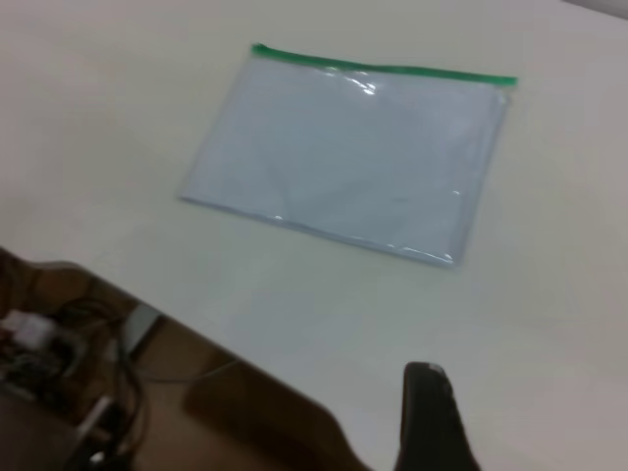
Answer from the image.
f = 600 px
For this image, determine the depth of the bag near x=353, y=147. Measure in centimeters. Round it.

65 centimeters

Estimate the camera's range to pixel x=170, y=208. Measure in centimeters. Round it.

65 centimeters

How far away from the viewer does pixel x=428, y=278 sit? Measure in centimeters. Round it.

57 centimeters

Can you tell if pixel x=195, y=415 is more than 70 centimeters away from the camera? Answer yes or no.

yes

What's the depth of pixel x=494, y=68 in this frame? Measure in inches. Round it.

27 inches

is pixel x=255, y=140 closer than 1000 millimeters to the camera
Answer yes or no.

yes

